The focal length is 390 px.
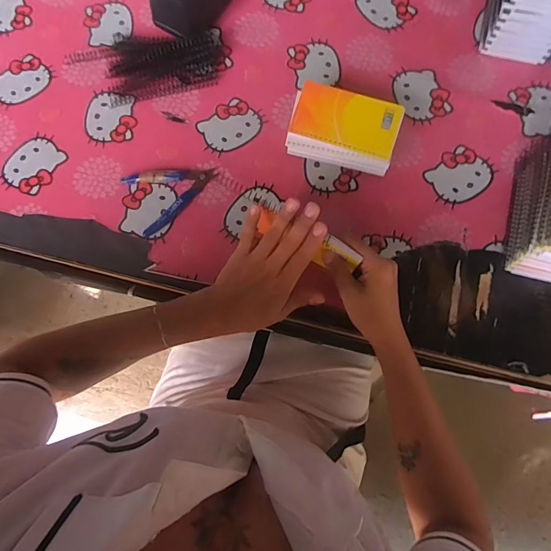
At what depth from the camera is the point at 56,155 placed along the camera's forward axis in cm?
54.0

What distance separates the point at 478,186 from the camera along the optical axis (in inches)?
20.38

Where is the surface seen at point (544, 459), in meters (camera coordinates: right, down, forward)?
(0.910, 0.622, 1.303)

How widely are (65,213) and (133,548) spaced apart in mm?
439

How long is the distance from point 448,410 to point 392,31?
1.24 metres

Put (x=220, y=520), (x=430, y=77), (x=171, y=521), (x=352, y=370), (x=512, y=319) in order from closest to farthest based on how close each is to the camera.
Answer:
(x=171, y=521) → (x=220, y=520) → (x=512, y=319) → (x=430, y=77) → (x=352, y=370)

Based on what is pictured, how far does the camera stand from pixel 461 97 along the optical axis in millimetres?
546

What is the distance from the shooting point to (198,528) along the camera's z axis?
0.24 meters

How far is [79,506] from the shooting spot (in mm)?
217

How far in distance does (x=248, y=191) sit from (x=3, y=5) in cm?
50.6

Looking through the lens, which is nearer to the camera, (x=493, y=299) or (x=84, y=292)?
(x=493, y=299)

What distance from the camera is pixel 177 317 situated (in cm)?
42.8

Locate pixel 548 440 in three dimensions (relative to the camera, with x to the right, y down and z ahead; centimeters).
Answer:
(92.3, 56.0, 130.6)

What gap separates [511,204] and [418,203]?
0.12m

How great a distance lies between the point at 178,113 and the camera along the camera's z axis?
21.66 inches

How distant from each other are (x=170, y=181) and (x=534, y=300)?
1.620ft

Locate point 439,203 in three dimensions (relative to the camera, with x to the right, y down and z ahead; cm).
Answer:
(21.8, -9.6, 51.4)

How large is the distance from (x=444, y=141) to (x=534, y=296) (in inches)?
9.33

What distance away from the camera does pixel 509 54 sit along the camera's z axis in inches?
21.82

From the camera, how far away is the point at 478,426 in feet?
4.43

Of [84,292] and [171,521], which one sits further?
[84,292]

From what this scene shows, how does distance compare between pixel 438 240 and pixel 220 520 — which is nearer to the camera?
pixel 220 520

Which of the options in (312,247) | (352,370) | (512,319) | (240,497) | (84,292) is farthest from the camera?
(84,292)
